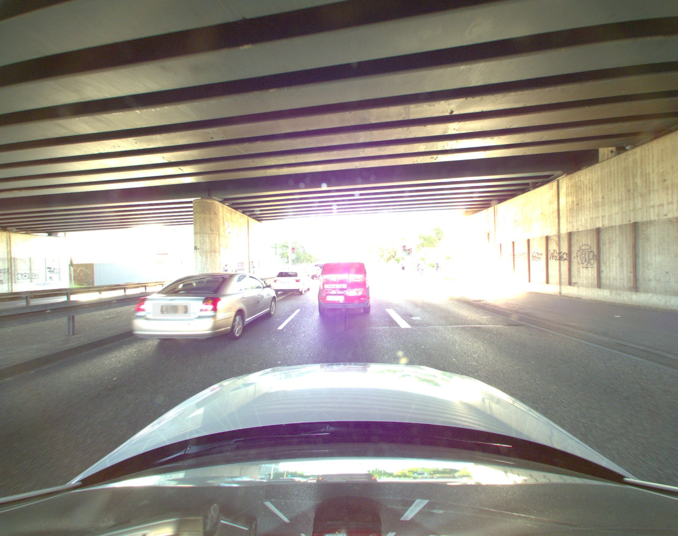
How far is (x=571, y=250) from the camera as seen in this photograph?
9.53 m

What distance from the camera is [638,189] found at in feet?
24.0

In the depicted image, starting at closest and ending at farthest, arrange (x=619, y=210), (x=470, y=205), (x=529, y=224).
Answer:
(x=619, y=210) → (x=529, y=224) → (x=470, y=205)

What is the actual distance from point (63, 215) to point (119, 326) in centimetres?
1771

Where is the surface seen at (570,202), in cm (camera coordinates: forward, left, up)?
(956, -852, 238)

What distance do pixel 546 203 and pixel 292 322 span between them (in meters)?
11.4

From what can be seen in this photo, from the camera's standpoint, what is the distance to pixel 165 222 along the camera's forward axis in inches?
796

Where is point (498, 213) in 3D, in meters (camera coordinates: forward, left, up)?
(14.16, -8.63, 2.92)

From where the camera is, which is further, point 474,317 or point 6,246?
point 6,246

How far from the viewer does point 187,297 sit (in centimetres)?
465

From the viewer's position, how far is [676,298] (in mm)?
6532

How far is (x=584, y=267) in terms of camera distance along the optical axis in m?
9.05

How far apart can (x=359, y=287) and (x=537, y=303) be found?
5.98 metres

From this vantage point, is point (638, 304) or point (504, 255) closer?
point (638, 304)

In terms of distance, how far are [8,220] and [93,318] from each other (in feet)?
64.8

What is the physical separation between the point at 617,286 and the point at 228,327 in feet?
36.9

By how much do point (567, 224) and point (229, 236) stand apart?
50.5ft

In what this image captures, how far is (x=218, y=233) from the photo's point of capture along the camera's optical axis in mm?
12710

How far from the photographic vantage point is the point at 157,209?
51.9ft

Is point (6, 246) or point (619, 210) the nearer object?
point (619, 210)

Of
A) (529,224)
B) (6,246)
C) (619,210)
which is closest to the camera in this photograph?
(619,210)

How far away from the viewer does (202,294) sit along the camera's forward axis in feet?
15.8

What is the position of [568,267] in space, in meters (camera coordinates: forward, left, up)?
(9.69, -8.59, -0.05)
